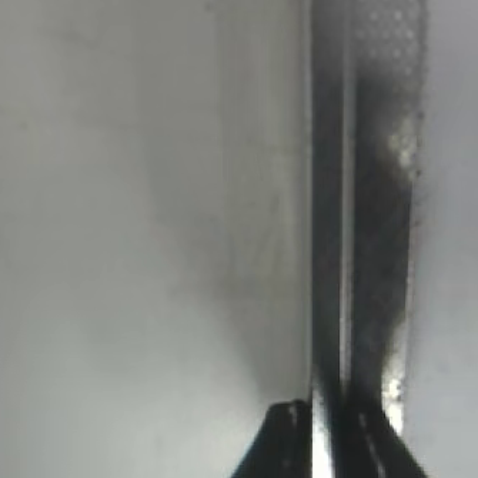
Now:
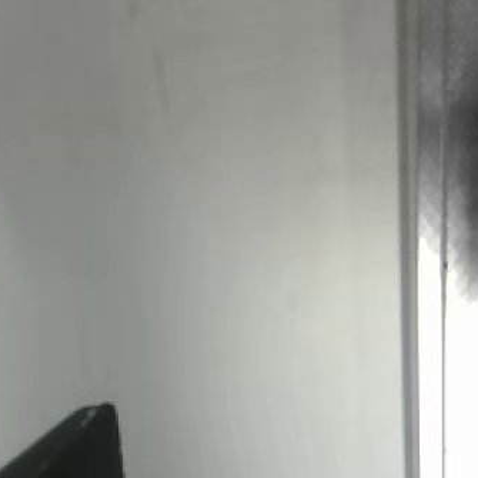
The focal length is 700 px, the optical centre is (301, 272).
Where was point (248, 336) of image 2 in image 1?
[101, 465]
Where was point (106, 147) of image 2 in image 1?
out of view
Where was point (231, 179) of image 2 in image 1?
[74, 275]
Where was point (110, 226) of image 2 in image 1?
out of view
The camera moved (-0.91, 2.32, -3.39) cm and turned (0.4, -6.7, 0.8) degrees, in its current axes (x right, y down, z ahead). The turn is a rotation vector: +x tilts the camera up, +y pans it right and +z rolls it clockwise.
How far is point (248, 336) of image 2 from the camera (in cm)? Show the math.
Same point in image 1: (101, 465)
Lens distortion: small
Without the rotation = (101, 465) rotated by (-0.4, 6.7, -0.8) degrees = (189, 467)
Disparity in y = 467 - 336 = 131 px
Pixels from centre = 467 - 272 = 195 px
Depth = (focal length · move down - pixels from centre · move ahead) / disparity = (700 · 2.32 - 195 · (-3.39)) / 131 = (1624 - (-661.05)) / 131 = 2285.05 / 131 = 17.4 cm
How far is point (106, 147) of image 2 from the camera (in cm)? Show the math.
Same point in image 1: out of view, so can't triangulate
Depth by eye ≈ 15.9 cm
